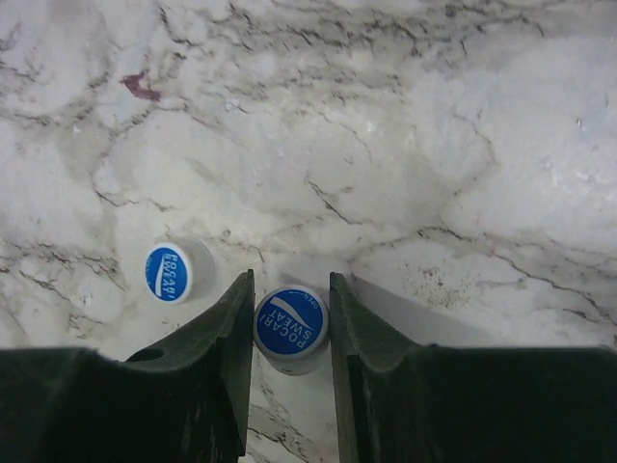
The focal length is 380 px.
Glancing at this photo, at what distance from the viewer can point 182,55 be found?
0.577ft

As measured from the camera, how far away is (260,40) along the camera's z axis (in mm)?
160

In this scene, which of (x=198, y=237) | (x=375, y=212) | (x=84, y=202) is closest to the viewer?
(x=375, y=212)

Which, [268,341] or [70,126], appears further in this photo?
[70,126]

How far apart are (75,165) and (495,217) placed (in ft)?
0.70

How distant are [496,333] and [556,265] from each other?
31 millimetres

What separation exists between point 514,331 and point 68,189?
0.23 m

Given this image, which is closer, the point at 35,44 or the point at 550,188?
the point at 550,188

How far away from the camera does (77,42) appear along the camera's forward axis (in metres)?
0.20

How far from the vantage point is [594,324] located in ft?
0.40

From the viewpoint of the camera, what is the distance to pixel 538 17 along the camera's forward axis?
121mm

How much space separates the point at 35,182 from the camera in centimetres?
22.3

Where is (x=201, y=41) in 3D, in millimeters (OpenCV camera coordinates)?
(-51, -88, 171)

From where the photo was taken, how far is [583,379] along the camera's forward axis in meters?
0.03

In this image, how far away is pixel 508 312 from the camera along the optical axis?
131 millimetres

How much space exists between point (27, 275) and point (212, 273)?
142 mm

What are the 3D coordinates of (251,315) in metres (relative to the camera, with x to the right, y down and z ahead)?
(-0.017, 0.023, 0.106)

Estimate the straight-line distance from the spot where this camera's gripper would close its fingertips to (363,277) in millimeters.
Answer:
27

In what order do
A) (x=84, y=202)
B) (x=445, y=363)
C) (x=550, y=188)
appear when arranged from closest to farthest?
(x=445, y=363)
(x=550, y=188)
(x=84, y=202)

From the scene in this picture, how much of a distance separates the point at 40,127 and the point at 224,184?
0.13 metres

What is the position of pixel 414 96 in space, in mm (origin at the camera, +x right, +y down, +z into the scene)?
(38, -50, 138)

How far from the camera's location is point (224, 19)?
16.6 cm

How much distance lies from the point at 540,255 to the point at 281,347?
0.303 feet

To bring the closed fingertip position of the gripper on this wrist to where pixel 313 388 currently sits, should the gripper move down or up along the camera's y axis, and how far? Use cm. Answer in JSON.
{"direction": "down", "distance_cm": 4.7}

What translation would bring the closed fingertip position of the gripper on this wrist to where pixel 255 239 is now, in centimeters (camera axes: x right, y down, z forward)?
(-1.9, -1.7, 1.8)

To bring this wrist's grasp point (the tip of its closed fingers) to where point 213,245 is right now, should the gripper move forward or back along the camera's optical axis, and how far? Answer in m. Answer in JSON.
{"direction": "forward", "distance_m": 0.027}

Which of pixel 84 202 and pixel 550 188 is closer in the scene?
pixel 550 188
